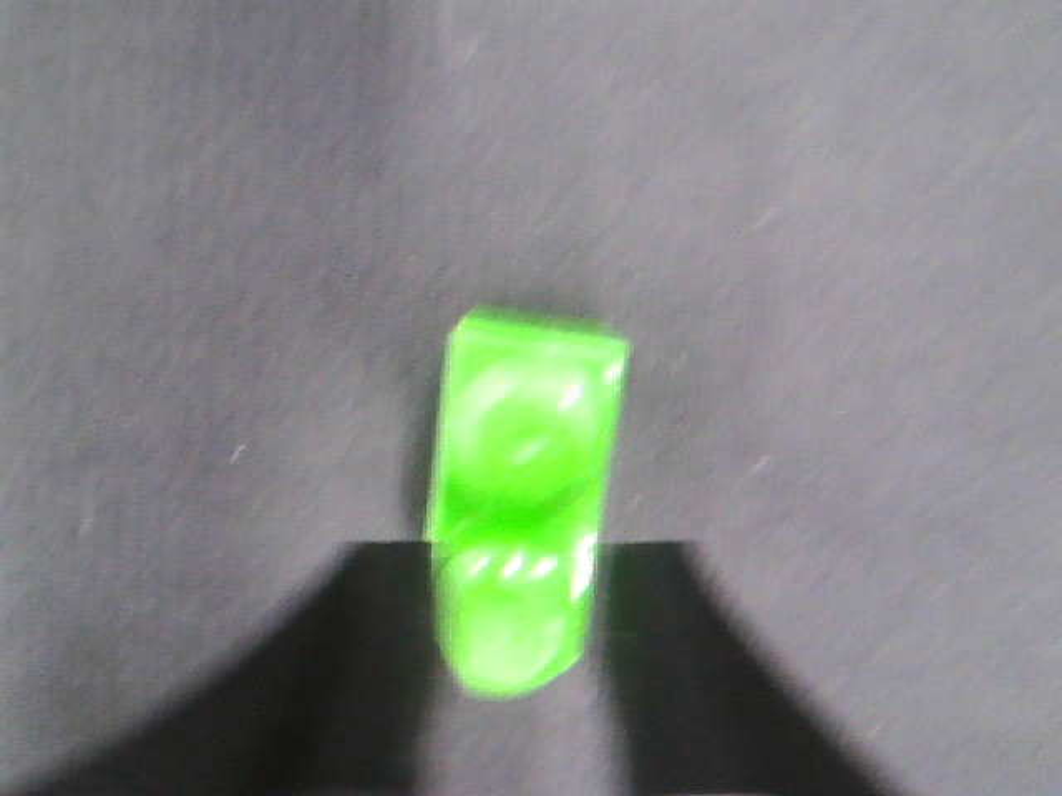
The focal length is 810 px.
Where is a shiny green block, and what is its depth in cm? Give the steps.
Pixel: (533, 385)
Endpoints: (431, 494), (600, 518)
Span in pixels = sqrt((600 - 431)^2 + (518 - 494)^2) = 171 px
Actual span ≈ 3.1 cm
Distance = focal length * actual span / span in pixels = 810 * 3.1 / 171 = 14.7 cm
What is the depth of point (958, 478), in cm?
17.0
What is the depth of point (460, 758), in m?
0.19
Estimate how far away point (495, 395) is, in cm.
14.5
